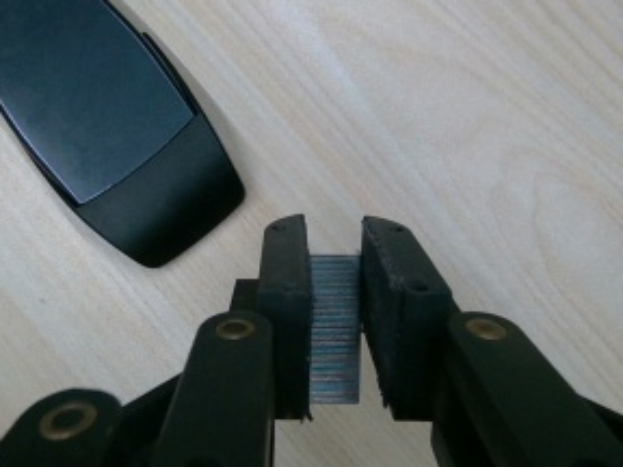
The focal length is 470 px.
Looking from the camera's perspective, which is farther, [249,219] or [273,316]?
[249,219]

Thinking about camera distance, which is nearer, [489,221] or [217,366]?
[217,366]

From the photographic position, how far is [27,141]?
0.437 feet

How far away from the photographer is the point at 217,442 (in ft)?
0.163

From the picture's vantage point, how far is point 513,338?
0.070m

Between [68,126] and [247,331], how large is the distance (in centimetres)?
10.0

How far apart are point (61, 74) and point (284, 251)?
9.7cm

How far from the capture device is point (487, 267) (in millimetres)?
150

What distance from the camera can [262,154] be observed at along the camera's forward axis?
15.0 centimetres

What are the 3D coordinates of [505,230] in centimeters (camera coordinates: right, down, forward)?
(6.1, -0.1, 15.1)

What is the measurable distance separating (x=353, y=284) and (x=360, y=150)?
62 mm

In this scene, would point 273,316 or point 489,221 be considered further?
point 489,221

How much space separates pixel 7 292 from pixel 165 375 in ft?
0.185

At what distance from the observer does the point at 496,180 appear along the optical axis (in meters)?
0.152

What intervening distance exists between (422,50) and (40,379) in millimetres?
161

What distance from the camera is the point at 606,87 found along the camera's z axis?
15.6 centimetres

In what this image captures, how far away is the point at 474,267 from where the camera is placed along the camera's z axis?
0.150 meters

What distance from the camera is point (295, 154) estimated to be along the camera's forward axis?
15.0 centimetres

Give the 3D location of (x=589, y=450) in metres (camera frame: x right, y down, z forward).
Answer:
(0.028, 0.022, 0.049)

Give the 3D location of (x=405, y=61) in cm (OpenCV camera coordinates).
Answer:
(3.1, -5.6, 15.4)

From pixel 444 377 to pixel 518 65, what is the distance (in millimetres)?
122
